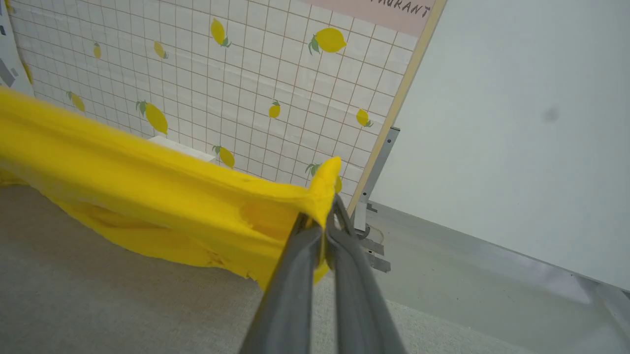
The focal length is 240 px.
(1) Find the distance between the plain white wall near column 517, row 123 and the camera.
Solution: 67.8 cm
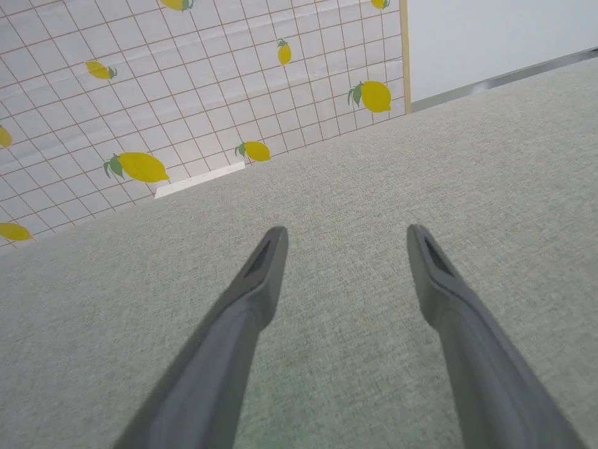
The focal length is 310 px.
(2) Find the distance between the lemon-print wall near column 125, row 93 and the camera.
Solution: 62.8 cm
